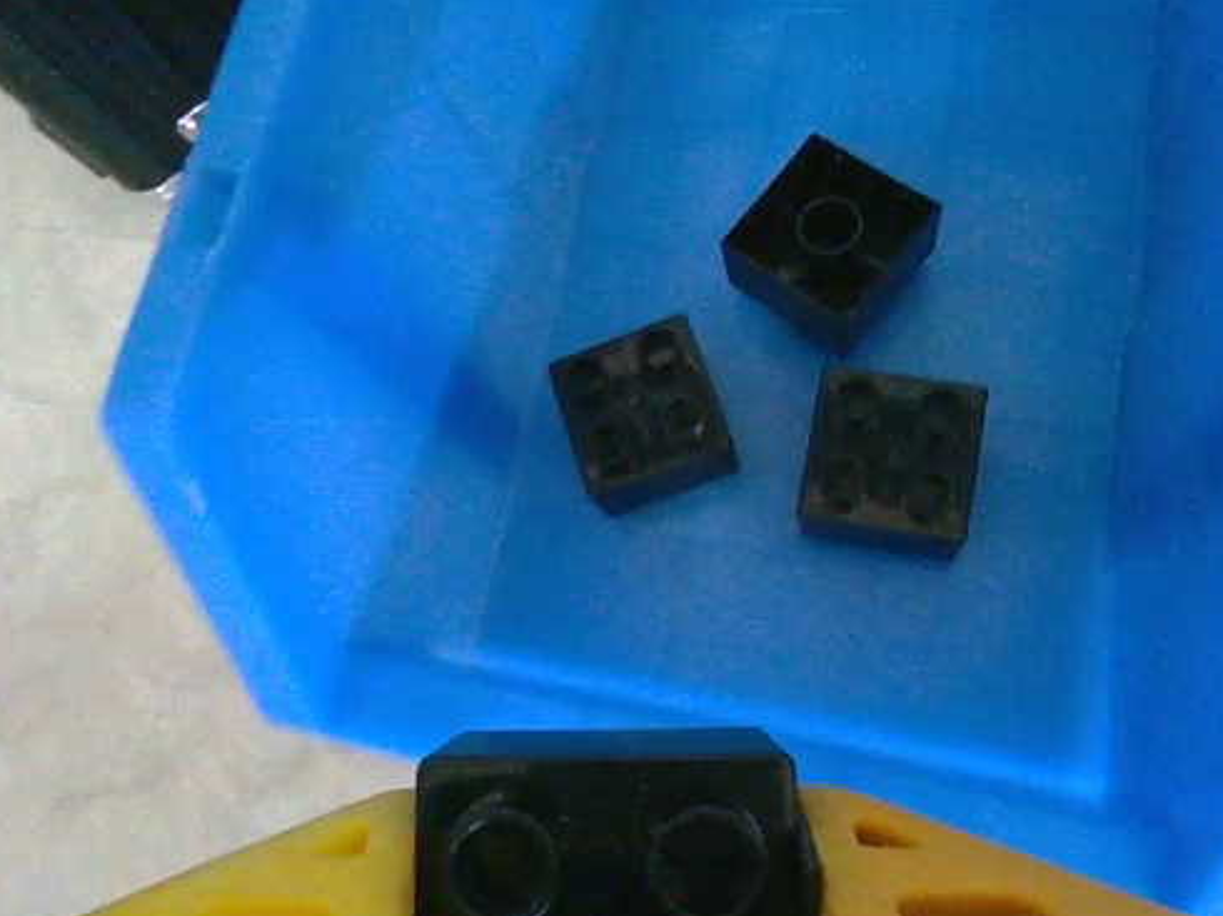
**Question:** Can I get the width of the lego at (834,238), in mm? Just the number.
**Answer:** 35

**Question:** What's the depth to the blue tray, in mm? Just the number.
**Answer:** 198

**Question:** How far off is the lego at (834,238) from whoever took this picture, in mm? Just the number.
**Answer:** 211

